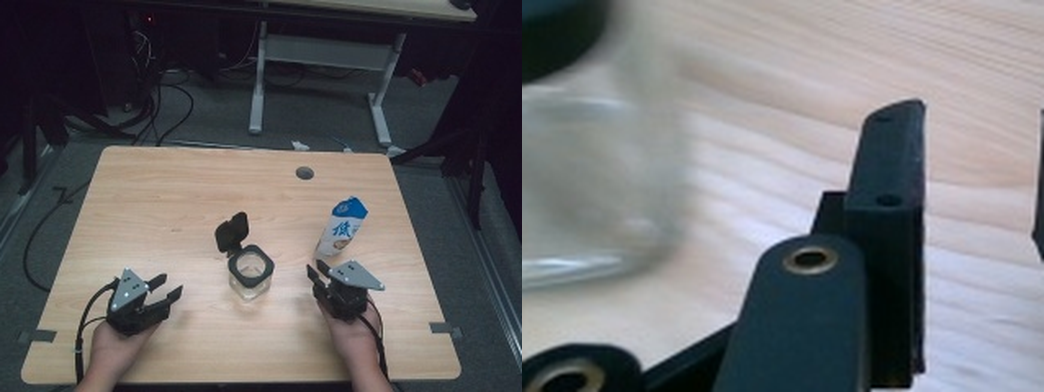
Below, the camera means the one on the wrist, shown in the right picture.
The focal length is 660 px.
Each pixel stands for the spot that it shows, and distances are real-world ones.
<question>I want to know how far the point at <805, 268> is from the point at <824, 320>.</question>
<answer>1.0 cm</answer>
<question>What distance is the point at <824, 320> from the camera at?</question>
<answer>6.4 cm</answer>
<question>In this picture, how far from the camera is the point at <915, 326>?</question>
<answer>8.0 cm</answer>
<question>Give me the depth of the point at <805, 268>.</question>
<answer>7.3 cm</answer>
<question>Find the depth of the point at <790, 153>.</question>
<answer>20.6 cm</answer>
